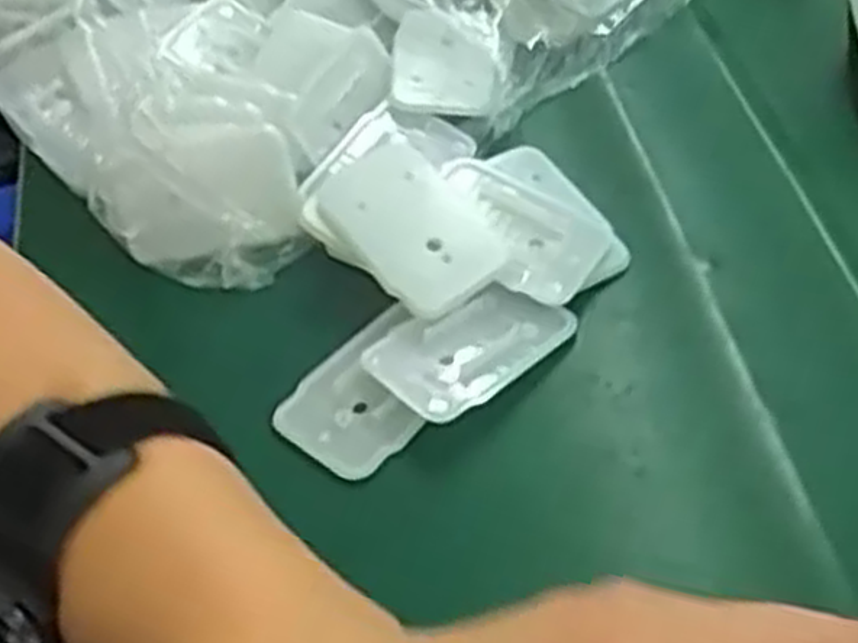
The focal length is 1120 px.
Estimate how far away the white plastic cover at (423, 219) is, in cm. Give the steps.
Opposite edges: (353, 160), (472, 295)
Actual size ≈ 6.3 cm
Size in pixels = √((472 − 353)² + (295 − 160)²) = 180 px
Depth = focal length × actual size ÷ size in pixels = 1120 × 6.3 ÷ 180 = 39.2 cm
